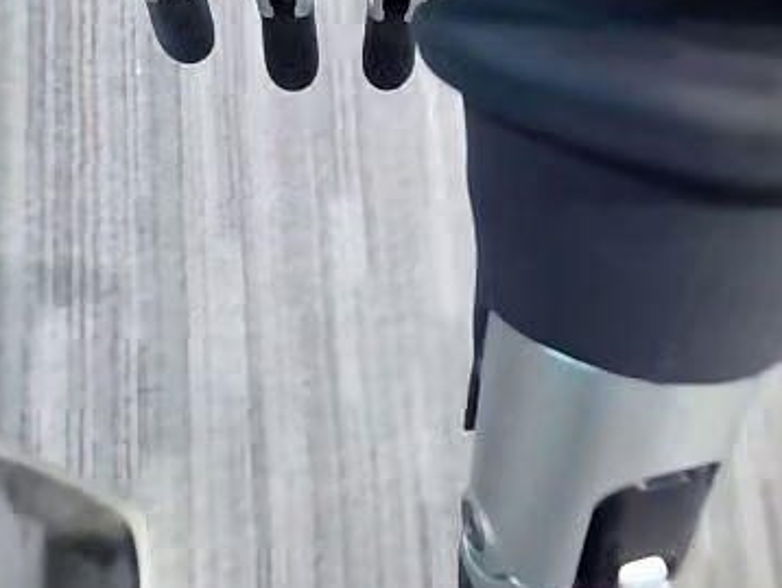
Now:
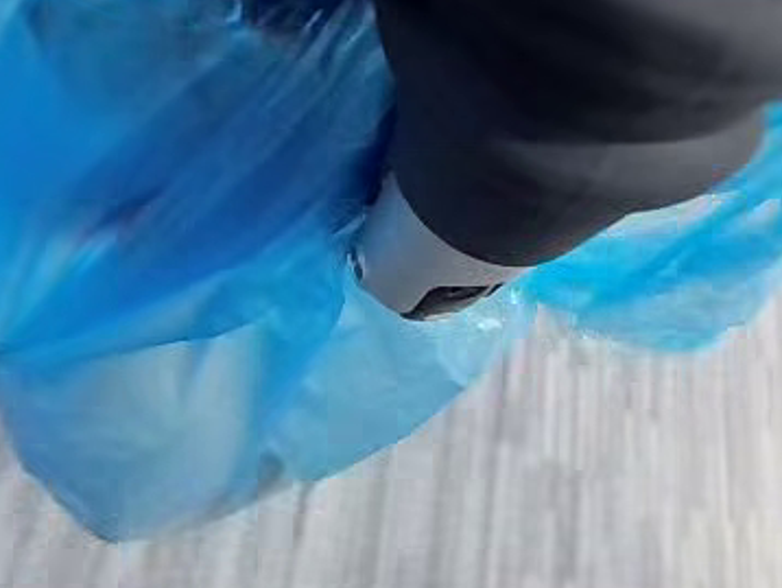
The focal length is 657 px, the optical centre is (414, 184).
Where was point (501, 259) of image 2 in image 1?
on the gripper
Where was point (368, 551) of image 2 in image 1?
hidden
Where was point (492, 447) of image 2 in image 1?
hidden
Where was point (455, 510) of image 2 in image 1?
hidden
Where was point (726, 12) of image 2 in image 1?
moved
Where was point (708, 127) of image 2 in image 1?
on the gripper
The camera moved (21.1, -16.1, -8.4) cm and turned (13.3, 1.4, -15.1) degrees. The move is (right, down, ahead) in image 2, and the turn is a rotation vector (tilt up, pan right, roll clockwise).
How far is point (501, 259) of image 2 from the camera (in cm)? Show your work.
Same point in image 1: it moves with the camera, so can't triangulate
Depth by eye ≈ 10.0 cm
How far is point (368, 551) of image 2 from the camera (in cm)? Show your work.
Same point in image 1: hidden, so can't triangulate
Depth by eye ≈ 77.5 cm
